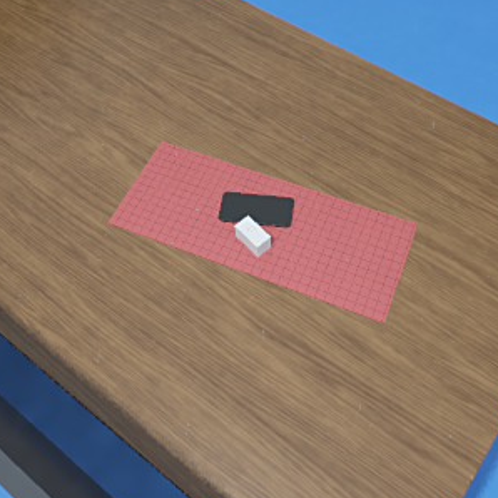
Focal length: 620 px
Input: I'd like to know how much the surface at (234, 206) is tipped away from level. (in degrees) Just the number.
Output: 0
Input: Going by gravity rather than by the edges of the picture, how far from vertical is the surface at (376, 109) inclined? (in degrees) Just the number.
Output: 90
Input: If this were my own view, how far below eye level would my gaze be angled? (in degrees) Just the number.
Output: 59
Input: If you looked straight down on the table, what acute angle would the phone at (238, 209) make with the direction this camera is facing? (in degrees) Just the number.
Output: 77
